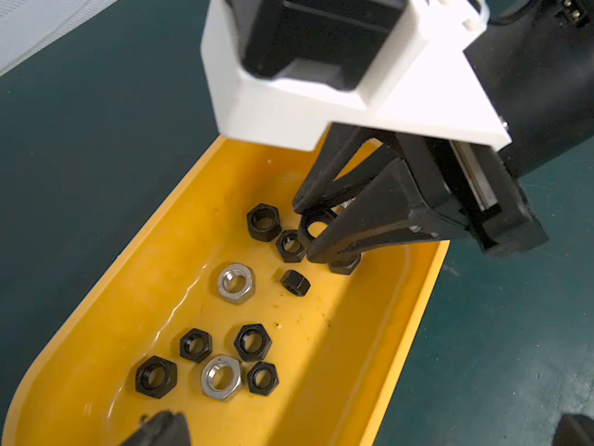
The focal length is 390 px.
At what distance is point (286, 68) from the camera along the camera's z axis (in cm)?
7.7

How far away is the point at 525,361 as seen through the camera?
0.250 meters

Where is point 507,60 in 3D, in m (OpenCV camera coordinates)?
(0.069, -0.050, 0.117)

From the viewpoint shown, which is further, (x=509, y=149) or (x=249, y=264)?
(x=249, y=264)

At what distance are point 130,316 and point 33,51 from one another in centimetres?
28.0

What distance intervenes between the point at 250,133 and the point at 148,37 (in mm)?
372

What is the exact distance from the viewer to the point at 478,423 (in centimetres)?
23.8

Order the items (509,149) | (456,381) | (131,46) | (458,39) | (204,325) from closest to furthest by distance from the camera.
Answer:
(458,39), (509,149), (456,381), (204,325), (131,46)

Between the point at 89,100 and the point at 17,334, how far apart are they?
18.6 cm

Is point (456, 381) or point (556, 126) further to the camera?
point (456, 381)

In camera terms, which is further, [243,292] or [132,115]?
[132,115]

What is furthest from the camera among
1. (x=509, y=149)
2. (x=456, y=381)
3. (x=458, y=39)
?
(x=456, y=381)

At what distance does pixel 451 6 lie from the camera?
0.093m

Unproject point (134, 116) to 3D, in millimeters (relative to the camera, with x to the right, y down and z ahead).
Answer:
(-134, -86, 365)

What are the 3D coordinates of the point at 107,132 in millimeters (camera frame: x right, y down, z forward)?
(-152, -71, 360)

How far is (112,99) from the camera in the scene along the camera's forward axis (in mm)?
375

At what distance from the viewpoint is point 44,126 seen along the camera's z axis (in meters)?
0.367

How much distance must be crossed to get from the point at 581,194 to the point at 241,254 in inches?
11.42

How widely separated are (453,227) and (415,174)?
2.3cm

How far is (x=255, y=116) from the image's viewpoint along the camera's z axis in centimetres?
8.5

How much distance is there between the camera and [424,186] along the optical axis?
0.131 metres

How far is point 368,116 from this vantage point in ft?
0.290

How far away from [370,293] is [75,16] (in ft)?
1.216
